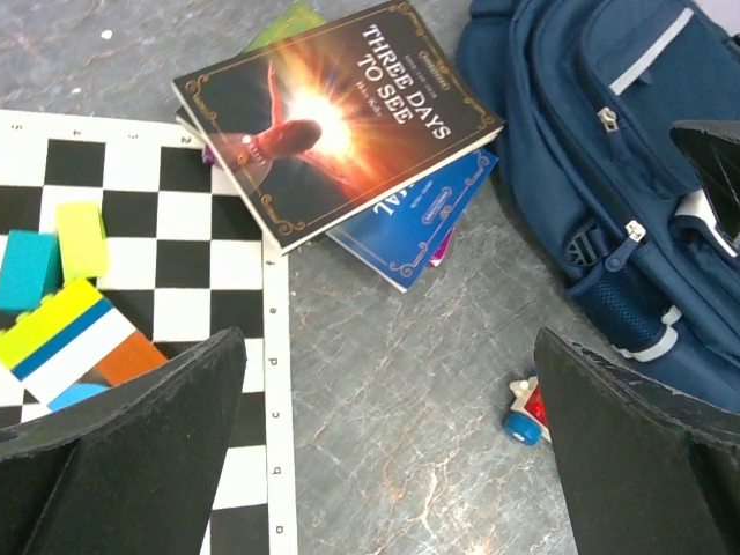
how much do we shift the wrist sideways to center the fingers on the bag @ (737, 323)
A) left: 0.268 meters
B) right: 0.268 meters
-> B
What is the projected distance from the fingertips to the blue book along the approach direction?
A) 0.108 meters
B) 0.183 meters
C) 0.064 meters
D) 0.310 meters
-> B
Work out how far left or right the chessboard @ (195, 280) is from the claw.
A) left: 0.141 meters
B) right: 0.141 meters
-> A
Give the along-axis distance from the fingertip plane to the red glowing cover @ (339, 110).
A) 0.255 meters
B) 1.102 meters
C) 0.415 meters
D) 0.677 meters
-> A
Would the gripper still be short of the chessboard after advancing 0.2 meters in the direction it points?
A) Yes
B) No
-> B
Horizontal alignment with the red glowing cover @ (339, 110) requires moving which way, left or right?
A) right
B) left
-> B
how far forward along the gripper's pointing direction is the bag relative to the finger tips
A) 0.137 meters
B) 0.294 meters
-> A
